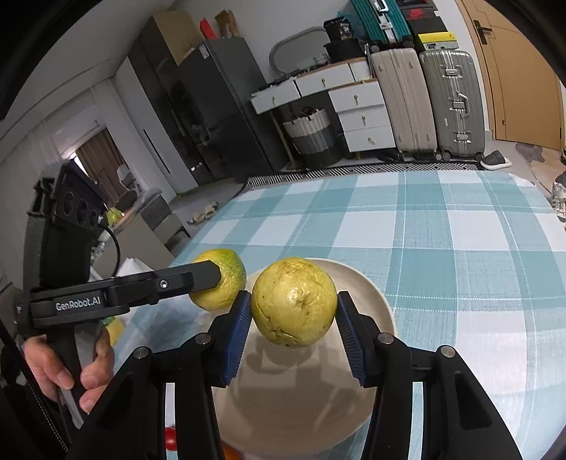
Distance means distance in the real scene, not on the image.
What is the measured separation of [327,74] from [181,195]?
3078 mm

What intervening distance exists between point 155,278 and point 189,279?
0.088 feet

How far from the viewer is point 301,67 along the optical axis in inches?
61.81

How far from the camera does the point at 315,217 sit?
0.40 meters

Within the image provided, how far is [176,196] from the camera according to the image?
11.264 feet

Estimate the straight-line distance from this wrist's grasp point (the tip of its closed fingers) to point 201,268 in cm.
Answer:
8.0

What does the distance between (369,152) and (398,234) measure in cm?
180.7

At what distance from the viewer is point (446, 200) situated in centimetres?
28.6

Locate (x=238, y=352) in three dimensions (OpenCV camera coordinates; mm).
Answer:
(-24, 47, 84)

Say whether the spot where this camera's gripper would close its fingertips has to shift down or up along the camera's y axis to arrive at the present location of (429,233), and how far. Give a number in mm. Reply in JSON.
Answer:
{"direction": "up", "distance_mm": 52}

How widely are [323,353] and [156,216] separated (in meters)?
1.84

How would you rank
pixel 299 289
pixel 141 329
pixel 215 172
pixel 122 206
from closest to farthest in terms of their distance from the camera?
pixel 299 289 → pixel 141 329 → pixel 122 206 → pixel 215 172

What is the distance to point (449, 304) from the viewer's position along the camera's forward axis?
0.18 metres

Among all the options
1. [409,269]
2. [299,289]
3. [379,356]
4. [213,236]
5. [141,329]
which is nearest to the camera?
[379,356]

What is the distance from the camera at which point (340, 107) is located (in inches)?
58.61

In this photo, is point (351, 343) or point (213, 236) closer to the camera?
point (351, 343)

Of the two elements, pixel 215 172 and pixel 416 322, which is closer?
pixel 416 322

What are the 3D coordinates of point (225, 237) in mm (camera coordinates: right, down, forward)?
(-156, -17, 479)

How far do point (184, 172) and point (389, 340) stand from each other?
3.52 metres

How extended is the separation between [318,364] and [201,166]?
3.13 metres

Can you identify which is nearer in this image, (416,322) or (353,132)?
(416,322)

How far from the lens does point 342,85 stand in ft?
4.39

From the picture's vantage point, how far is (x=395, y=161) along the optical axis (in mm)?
1544

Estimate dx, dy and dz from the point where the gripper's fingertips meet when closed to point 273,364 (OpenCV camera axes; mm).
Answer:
(-23, 92, 80)

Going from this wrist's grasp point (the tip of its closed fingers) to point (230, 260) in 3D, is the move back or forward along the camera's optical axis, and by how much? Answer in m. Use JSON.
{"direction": "forward", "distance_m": 0.054}

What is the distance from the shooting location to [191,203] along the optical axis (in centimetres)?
272.2

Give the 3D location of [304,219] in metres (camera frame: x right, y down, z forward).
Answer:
(0.020, -0.048, 0.406)
